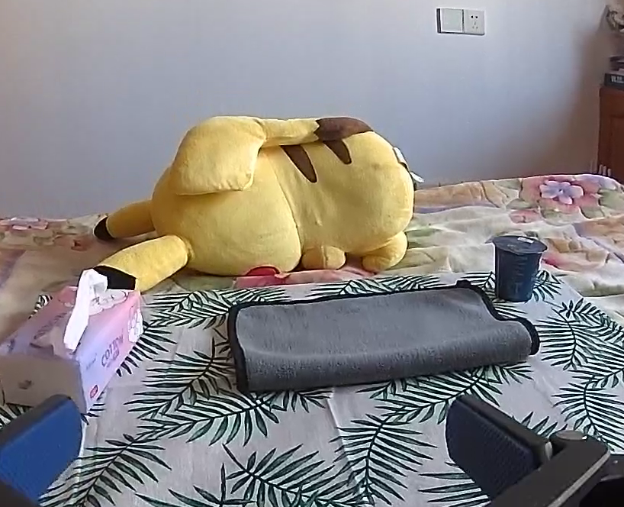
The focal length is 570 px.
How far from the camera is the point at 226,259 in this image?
0.764 meters

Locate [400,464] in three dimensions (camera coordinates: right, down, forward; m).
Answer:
(0.065, 0.152, 0.389)

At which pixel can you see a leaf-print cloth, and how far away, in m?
[263, 466], 0.388 m

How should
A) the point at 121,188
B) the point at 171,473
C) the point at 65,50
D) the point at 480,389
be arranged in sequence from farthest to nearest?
the point at 121,188
the point at 65,50
the point at 480,389
the point at 171,473

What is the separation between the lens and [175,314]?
2.030 ft

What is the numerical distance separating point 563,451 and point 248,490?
0.313 metres

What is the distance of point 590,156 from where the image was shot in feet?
6.390

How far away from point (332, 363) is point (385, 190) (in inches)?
14.78

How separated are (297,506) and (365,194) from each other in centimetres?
52.6

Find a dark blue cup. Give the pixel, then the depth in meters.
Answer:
(516, 269), 0.646 meters

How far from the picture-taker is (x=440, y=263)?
0.836 meters

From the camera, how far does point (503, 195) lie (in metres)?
1.123

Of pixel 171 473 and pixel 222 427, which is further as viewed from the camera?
pixel 222 427

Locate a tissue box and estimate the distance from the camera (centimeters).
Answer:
(75, 359), 42.4 centimeters

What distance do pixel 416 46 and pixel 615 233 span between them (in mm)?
1035

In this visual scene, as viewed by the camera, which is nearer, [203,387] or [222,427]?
[222,427]

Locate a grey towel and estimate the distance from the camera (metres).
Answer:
[377, 340], 0.549 metres

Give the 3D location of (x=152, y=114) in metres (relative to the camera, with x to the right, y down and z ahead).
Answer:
(-0.497, -0.441, 1.704)

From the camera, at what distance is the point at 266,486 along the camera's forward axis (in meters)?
0.367

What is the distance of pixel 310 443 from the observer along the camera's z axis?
412mm

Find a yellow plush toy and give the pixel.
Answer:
(286, 206)

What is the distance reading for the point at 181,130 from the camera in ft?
5.699
